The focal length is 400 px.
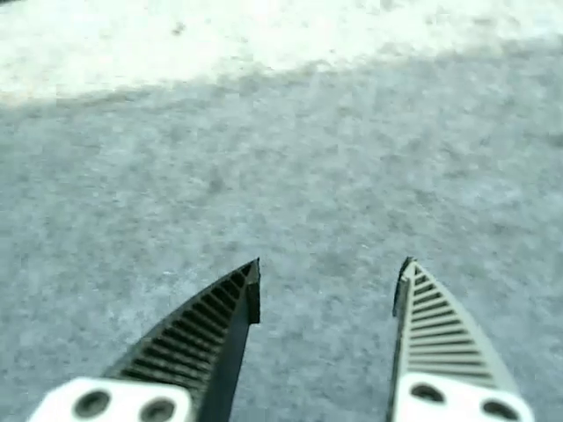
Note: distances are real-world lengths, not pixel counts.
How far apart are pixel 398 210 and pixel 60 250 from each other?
15.3 centimetres

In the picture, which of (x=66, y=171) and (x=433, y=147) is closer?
(x=433, y=147)

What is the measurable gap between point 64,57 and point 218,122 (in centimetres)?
10.3

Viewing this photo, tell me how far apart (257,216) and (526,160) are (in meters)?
0.11

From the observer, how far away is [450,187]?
0.503ft

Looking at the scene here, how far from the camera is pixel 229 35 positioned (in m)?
0.19

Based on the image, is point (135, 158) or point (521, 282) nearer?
point (521, 282)

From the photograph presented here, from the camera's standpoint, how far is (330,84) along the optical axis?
17.6 centimetres

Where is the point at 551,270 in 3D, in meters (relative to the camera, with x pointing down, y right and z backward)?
(0.021, 0.094, -0.139)

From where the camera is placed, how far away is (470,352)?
0.282ft

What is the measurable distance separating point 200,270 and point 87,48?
14.0 cm

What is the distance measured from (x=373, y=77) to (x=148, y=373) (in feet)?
0.47

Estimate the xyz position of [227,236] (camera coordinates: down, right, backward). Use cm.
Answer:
(1.1, -2.3, -16.8)

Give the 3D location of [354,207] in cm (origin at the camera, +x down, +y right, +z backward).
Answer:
(-0.1, 2.9, -15.9)

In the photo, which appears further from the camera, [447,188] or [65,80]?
[65,80]

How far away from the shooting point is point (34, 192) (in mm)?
197

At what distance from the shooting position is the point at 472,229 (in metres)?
0.15

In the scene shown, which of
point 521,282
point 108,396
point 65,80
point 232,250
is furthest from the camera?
point 65,80

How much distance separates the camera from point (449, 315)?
0.320 feet

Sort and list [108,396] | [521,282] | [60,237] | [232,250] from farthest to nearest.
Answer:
[60,237] > [232,250] > [521,282] > [108,396]

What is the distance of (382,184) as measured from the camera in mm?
159

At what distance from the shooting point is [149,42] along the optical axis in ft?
0.67

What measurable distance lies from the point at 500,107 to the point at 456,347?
110 mm
